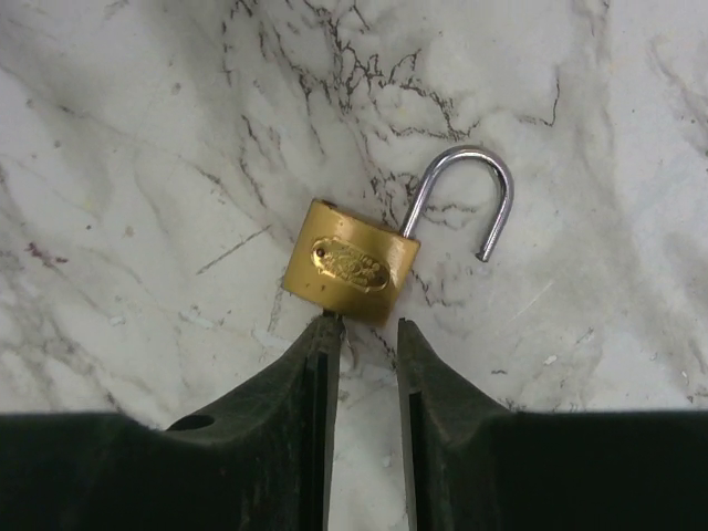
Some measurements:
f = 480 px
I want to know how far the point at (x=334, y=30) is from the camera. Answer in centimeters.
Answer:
I'd say 14.8 centimetres.
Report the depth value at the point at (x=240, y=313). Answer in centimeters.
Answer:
Maybe 17.2 centimetres.
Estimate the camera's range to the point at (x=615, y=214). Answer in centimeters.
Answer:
15.1 centimetres or so.
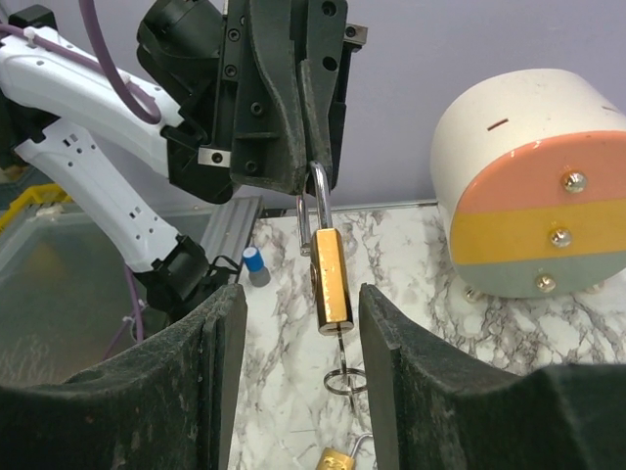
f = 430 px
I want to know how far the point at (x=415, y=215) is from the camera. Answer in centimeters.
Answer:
I'd say 73.3 centimetres.
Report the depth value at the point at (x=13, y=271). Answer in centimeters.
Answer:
Maybe 82.7 centimetres.
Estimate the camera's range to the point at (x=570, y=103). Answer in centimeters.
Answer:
44.2 centimetres or so.
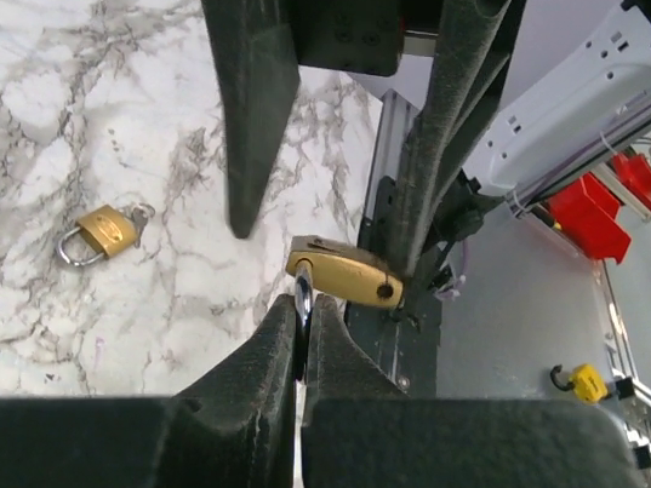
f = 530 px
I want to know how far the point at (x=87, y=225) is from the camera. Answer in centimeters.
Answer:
I'd say 39.3 centimetres.
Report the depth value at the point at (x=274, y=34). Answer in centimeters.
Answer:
Maybe 16.9 centimetres.
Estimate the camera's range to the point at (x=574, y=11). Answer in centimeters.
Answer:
70.0 centimetres or so.
